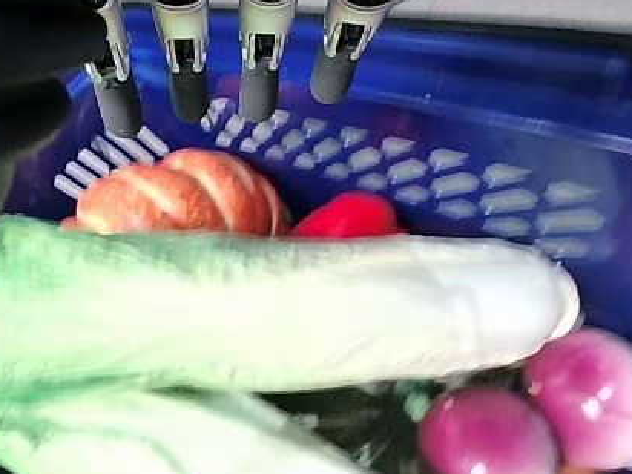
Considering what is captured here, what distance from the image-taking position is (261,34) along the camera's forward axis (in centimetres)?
15.4

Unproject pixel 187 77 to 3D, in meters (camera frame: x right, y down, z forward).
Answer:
(-0.045, -0.057, 0.167)

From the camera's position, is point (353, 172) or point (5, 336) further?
point (353, 172)

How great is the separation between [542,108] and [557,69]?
1.6 cm

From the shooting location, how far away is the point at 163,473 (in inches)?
7.90

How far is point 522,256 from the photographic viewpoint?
279 mm

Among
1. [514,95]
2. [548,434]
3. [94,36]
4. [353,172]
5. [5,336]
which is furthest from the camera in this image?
[353,172]

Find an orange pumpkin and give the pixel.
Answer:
(183,194)

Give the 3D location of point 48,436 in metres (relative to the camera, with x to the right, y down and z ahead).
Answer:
(-0.120, 0.090, 0.200)

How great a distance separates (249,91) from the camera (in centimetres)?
17.9

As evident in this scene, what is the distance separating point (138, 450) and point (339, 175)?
22.1 cm

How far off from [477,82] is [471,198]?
0.08 metres

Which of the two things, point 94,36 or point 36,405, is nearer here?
point 94,36

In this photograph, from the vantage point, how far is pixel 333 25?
141mm

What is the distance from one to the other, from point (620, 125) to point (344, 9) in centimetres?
13.5

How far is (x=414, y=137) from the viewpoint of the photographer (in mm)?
276

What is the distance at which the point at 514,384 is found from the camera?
307 mm

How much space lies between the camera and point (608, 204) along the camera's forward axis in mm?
245

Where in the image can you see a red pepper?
(348, 217)
